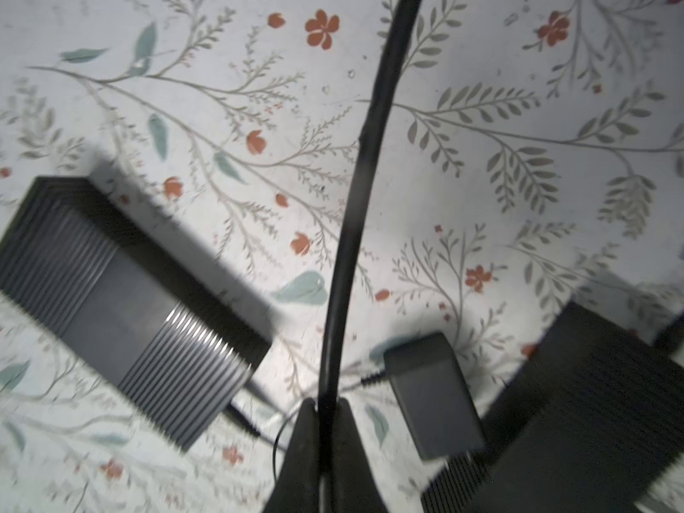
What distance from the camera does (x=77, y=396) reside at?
7.19 inches

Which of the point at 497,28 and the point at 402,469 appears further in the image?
the point at 402,469

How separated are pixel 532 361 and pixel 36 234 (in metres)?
0.26

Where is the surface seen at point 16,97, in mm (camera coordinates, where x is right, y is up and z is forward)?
(-183, 84, 149)

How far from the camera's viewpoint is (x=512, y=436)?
14.8 centimetres

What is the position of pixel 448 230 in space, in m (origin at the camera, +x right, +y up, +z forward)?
(0.055, 0.013, 0.155)

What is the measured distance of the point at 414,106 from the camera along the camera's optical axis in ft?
0.47

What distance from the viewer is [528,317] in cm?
16.1

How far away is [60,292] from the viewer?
0.14m

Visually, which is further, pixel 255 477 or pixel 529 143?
pixel 255 477

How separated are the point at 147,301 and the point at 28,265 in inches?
2.55

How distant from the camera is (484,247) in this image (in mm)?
156

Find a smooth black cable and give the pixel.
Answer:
(358, 200)

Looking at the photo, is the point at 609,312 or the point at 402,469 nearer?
the point at 609,312

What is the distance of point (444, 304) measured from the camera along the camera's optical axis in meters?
0.16

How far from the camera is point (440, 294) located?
0.16m

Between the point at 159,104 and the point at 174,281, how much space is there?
8.9cm

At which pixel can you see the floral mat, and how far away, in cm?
[508, 66], 14.0 cm

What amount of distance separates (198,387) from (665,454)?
0.732 ft
